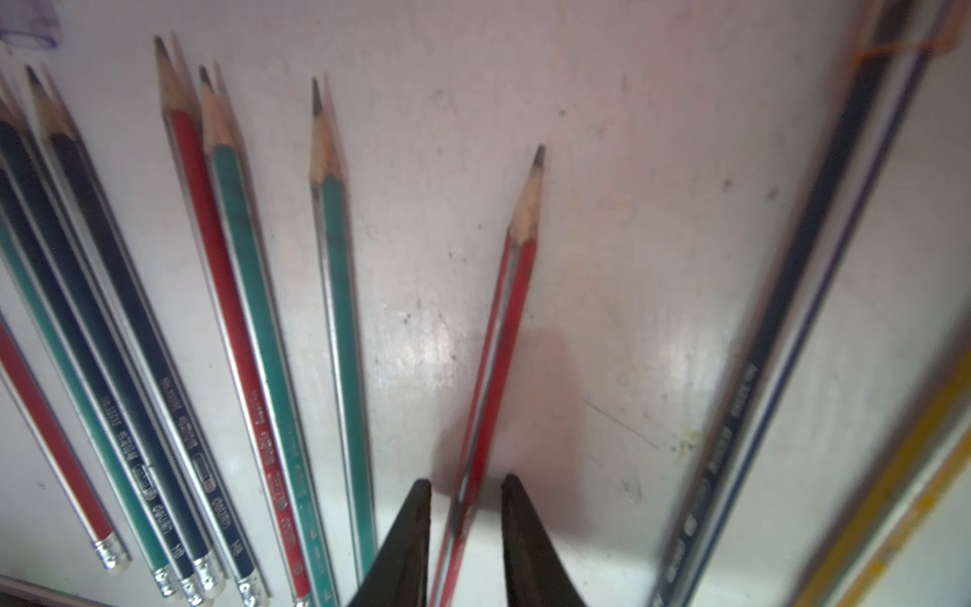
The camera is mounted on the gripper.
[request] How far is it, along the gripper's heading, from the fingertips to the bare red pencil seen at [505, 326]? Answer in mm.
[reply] Estimated 8 millimeters.
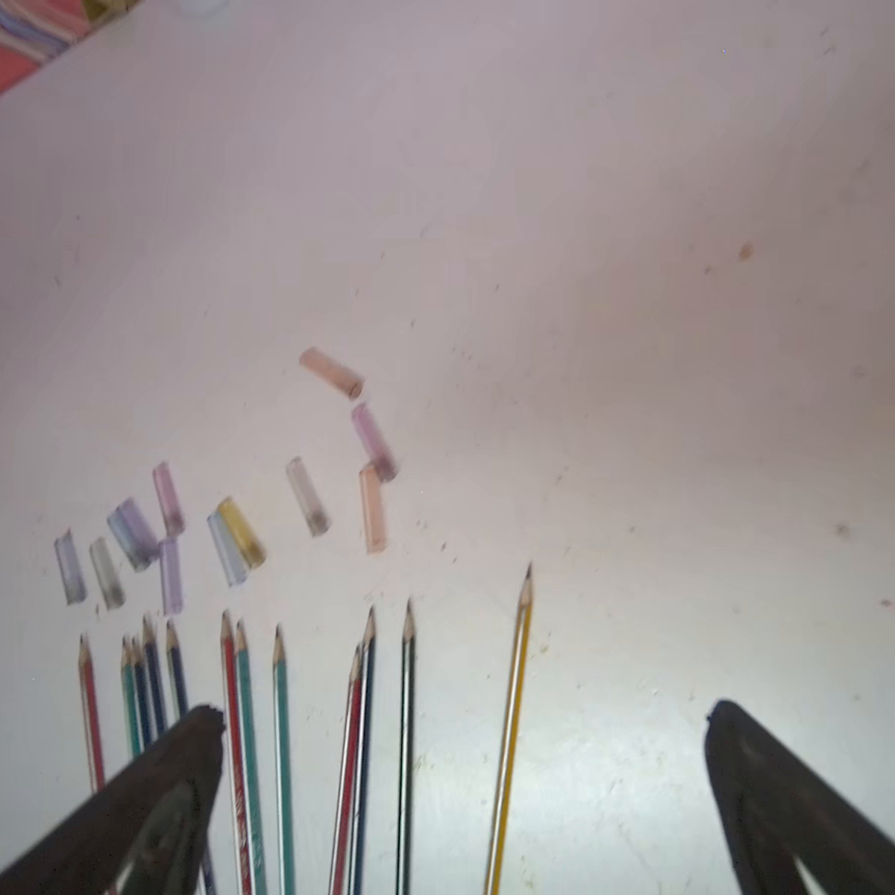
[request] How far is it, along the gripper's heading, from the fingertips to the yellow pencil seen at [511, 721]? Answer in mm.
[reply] Estimated 116 millimeters.
